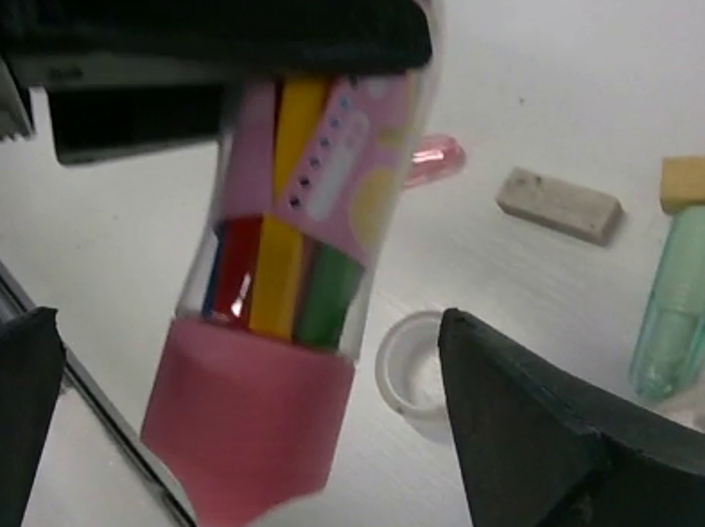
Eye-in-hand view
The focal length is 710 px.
Find the real distance, not the image one, between the grey eraser at (585, 214) and the yellow eraser at (696, 180).
[A] 7.9 cm [B] 4.7 cm
Answer: B
What's the range from the camera to the grey eraser at (585, 214)?
[A] 78.2 cm [B] 121.9 cm [C] 50.1 cm [D] 32.2 cm
Answer: D
I'd like to know the width of the grey eraser at (585, 214).
Answer: 2.3 cm
How far into the scene is the yellow eraser at (696, 180), counting from the camera?
[A] 17.2 cm [B] 51.7 cm [C] 29.8 cm
Answer: C
